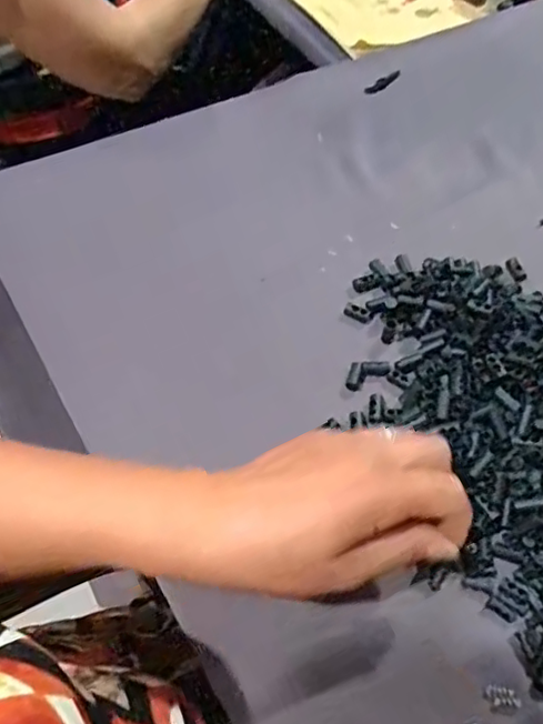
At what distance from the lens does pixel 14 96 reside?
2.243 feet

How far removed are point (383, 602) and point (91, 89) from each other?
22.60 inches

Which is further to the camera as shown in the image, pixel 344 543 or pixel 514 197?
pixel 514 197

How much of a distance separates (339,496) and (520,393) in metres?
0.18

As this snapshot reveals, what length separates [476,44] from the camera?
657 millimetres

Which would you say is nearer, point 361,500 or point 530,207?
point 361,500

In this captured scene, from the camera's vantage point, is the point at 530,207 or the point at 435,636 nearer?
the point at 435,636

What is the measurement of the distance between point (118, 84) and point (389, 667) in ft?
1.91

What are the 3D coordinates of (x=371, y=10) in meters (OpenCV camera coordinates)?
(0.108, -0.372, 0.707)

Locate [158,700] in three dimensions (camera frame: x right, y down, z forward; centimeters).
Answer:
(-5.4, 16.1, 29.0)

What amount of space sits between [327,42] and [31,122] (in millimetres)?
325

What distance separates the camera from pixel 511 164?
549 millimetres

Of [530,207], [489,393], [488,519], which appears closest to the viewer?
[488,519]

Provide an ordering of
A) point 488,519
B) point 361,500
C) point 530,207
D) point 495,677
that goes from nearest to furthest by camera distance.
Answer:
point 361,500 → point 495,677 → point 488,519 → point 530,207

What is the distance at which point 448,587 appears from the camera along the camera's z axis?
341 millimetres

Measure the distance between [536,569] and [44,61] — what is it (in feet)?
2.04

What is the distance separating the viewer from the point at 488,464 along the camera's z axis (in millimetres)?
361

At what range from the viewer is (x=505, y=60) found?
0.64 m

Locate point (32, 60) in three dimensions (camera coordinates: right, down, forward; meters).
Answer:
(-0.225, -0.282, 0.640)

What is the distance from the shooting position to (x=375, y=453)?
28.6 cm

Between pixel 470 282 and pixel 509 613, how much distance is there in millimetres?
228

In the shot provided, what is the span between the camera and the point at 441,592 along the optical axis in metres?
0.34

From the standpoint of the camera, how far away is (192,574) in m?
0.28
